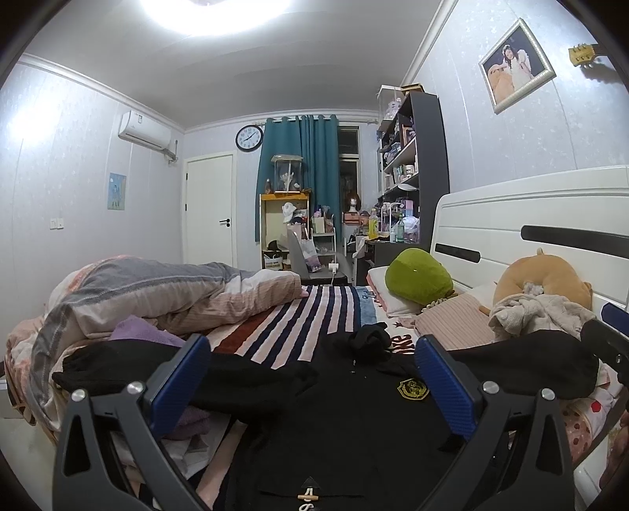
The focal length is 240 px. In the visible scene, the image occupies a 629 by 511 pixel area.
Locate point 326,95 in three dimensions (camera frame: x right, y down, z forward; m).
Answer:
(0.175, -2.245, 2.606)

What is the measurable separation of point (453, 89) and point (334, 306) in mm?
1768

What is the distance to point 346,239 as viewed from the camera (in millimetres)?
3247

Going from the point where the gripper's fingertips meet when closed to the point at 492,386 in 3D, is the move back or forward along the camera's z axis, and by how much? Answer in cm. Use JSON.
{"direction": "back", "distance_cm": 6.6}

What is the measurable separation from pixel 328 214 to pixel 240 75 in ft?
7.004

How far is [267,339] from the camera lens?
0.843 meters

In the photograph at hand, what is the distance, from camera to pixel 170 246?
126.67 inches

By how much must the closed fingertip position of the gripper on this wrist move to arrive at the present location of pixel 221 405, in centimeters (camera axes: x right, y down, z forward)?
(-15.3, 19.7, 19.7)

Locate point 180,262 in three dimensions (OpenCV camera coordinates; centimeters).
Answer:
(-215.8, -4.0, 347.8)

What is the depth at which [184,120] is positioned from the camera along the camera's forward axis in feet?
9.392

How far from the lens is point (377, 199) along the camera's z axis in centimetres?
323.6

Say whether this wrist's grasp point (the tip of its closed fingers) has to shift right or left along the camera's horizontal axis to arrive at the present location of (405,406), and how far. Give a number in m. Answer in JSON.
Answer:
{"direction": "right", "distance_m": 0.211}

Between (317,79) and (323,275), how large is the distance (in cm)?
228.0

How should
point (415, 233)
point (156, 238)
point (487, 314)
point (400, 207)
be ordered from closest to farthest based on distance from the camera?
point (487, 314) → point (415, 233) → point (400, 207) → point (156, 238)

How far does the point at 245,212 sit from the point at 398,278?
2.806 meters

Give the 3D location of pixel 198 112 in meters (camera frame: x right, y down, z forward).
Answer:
(-1.697, -2.252, 2.708)

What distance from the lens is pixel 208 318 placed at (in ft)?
2.769

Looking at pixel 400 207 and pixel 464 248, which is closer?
pixel 464 248

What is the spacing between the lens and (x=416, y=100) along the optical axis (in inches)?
58.03

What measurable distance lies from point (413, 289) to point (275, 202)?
256.8 cm

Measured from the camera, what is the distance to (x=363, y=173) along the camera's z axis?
322.8 centimetres

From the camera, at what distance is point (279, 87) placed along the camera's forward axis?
93.60 inches

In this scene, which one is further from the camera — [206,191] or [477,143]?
[206,191]

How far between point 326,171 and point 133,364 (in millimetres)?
3233

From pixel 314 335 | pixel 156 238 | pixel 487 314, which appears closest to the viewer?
pixel 487 314

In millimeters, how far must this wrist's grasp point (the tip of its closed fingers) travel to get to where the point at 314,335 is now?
795

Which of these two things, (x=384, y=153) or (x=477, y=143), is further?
(x=384, y=153)
